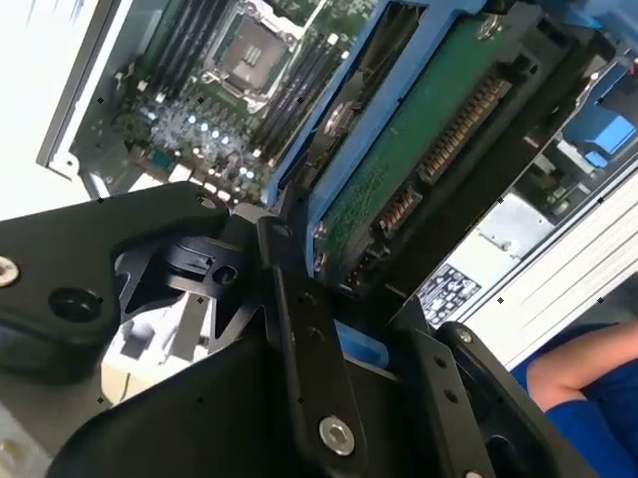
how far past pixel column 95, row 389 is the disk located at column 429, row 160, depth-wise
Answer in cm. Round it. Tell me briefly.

4 centimetres behind.

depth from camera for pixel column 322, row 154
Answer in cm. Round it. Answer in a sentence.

The camera is 15 centimetres from pixel column 322, row 154.

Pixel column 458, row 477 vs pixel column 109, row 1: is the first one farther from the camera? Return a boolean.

False

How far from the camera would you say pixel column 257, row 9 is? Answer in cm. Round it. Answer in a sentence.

It's 44 centimetres away.

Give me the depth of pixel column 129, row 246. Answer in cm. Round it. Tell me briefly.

Around 9 centimetres.

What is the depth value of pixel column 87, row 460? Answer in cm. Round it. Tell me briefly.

Looks like 5 centimetres.

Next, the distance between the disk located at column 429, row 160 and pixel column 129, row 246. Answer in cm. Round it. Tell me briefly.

About 7 centimetres, straight-line.

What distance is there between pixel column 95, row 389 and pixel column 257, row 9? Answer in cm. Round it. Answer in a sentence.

The distance is about 45 centimetres.

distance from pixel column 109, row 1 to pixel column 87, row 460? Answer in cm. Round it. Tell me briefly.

About 34 centimetres apart.

